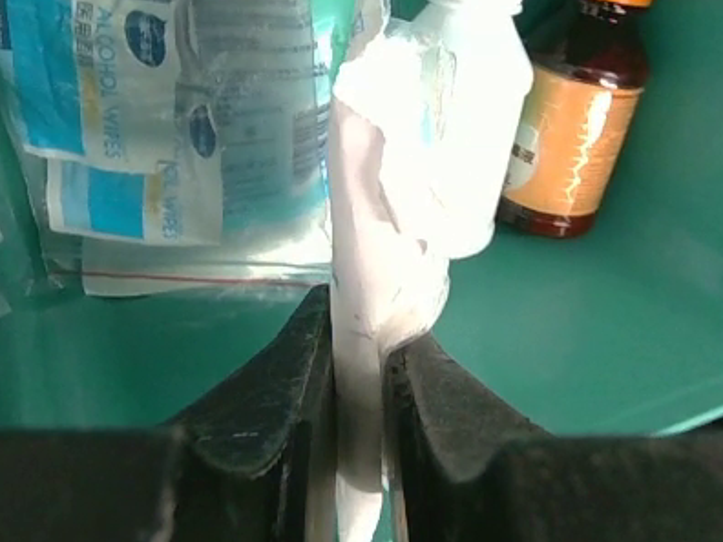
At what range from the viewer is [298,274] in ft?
0.774

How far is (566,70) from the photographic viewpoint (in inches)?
8.75

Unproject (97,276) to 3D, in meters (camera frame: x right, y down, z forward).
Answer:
(-0.082, 0.001, 0.223)

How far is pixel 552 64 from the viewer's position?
0.734 ft

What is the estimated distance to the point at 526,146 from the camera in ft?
0.785

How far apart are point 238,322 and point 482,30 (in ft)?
0.379

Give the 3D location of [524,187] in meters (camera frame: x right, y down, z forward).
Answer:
(0.057, -0.029, 0.246)

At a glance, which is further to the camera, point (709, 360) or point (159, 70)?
point (709, 360)

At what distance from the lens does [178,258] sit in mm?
221

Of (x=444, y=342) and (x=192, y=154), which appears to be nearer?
(x=192, y=154)

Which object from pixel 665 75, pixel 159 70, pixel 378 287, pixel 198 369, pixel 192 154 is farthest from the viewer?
pixel 665 75

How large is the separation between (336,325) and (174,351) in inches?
4.56

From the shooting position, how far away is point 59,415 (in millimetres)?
188

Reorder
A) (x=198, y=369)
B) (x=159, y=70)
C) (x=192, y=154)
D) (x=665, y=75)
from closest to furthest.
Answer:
(x=159, y=70) → (x=192, y=154) → (x=198, y=369) → (x=665, y=75)

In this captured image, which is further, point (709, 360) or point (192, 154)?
point (709, 360)

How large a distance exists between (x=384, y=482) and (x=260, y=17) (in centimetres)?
11.9

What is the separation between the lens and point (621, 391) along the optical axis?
0.209 meters

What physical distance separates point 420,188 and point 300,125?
10.4 centimetres

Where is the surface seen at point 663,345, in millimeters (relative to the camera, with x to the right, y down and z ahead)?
(93, 23, 222)

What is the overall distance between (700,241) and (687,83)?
5.2 cm

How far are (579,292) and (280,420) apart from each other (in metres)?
0.179

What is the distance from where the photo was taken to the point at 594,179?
245 mm

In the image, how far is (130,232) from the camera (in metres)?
0.200
